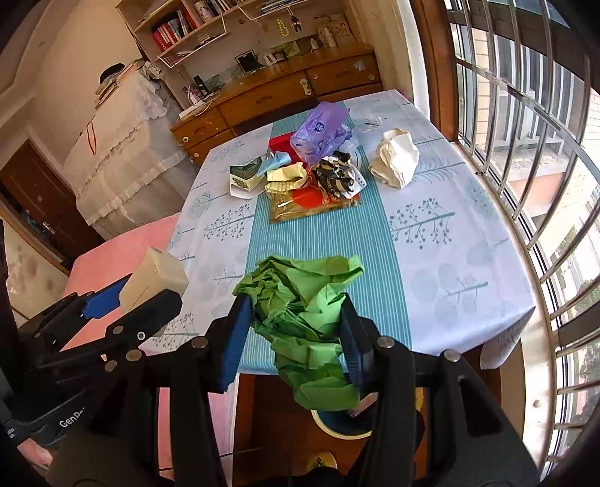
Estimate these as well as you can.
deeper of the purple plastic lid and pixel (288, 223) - Not found
sensor-to-pixel (121, 121) distance - 112.0 centimetres
depth at the crumpled green paper wad - 9.9 centimetres
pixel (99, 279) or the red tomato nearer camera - Not visible
